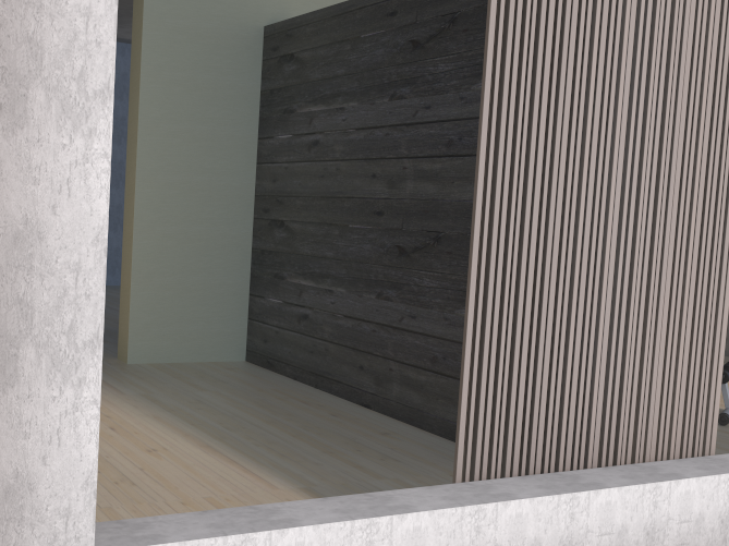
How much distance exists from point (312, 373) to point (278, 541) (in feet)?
10.8

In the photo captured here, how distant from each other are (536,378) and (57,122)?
1.61 metres

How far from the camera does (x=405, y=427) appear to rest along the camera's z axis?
4593 millimetres

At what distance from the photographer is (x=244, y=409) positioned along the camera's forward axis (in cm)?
477

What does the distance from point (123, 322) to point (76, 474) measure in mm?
4085

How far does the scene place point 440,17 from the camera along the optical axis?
4.53m

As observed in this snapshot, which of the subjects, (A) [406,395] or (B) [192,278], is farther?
(B) [192,278]

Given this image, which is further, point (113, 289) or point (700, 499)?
point (113, 289)

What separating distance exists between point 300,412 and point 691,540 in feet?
7.35

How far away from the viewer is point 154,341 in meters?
5.93

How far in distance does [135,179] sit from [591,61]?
355 centimetres

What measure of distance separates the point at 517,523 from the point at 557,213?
0.90 metres

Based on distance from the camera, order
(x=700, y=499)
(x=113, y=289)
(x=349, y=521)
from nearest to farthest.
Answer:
(x=349, y=521)
(x=700, y=499)
(x=113, y=289)

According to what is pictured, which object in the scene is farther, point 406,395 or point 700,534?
point 406,395

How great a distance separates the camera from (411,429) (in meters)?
4.56

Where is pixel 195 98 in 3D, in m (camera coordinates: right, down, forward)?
(-1.04, -1.07, 5.94)

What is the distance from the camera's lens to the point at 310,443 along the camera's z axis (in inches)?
164

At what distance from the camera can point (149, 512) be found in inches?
121

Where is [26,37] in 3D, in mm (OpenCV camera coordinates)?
(-641, -446, 1827)

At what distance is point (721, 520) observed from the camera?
305 centimetres

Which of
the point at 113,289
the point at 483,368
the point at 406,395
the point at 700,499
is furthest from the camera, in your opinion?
the point at 113,289

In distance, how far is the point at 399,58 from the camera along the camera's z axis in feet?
15.8

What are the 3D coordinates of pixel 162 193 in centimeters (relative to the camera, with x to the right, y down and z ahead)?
(-123, -49, 588)
